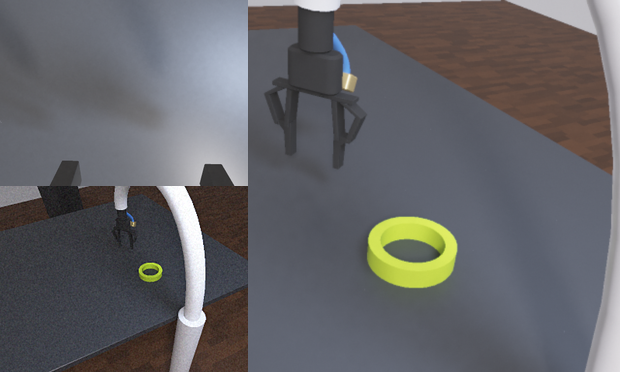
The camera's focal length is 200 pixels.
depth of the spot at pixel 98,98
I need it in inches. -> 4.7 in
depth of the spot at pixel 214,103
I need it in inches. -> 4.7 in
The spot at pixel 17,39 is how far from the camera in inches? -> 4.2 in
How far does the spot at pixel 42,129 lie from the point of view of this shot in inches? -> 5.2 in
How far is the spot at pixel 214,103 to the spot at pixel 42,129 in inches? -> 4.5 in
